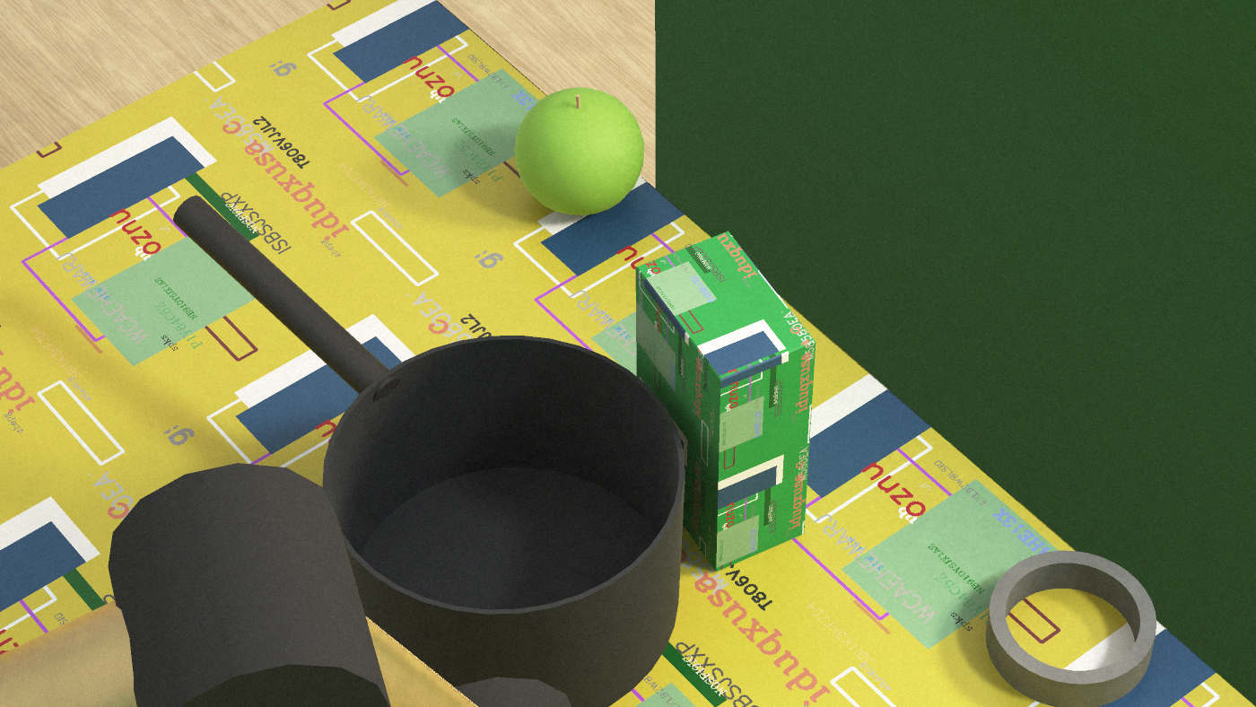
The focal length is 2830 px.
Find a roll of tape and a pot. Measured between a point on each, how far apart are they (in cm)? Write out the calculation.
Roll of tape: pixel (1085, 580), depth ≈ 163.4 cm
Pot: pixel (494, 495), depth ≈ 168.8 cm
Gap across the image ≈ 34.7 cm
Depth gap = 168.8 − 163.4 = 5.4 cm
Total distance = √(gap across the image² + depth gap²) = √(34.7² + 5.4²) = 35.1 cm
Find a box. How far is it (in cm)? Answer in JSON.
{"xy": [729, 394], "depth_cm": 154.0}
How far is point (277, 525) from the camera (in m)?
1.20
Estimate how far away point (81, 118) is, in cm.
327.6
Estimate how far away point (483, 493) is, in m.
1.69
